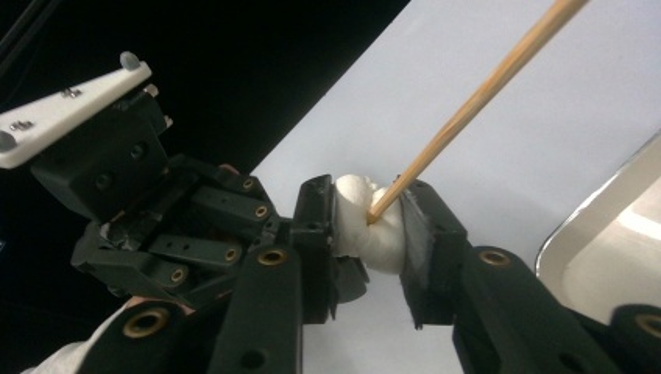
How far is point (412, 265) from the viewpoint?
0.282ft

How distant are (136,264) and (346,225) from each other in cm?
9.5

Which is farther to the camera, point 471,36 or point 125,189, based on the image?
point 471,36

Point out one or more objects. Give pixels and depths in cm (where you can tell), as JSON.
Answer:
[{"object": "marshmallow", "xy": [373, 223], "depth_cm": 9.2}, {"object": "thin wooden skewer", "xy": [474, 100]}]

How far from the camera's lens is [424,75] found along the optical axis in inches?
13.23

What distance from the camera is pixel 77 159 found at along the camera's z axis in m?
0.13

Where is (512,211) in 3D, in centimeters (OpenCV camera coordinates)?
(11.3, 1.5, 20.9)

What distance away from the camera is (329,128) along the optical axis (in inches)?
15.69

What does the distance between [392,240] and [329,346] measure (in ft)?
0.60

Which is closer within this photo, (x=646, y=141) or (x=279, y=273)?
(x=279, y=273)

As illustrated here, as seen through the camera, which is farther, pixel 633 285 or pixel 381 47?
pixel 381 47

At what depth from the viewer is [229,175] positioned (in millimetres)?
163

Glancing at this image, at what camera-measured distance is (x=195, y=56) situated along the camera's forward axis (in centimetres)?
78.8

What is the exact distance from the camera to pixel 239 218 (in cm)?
14.4

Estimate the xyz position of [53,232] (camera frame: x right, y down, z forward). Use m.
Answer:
(-0.722, 0.121, 0.879)

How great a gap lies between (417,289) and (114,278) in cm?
13.2

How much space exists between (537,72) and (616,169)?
4.04 inches

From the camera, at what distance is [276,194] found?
0.40 metres
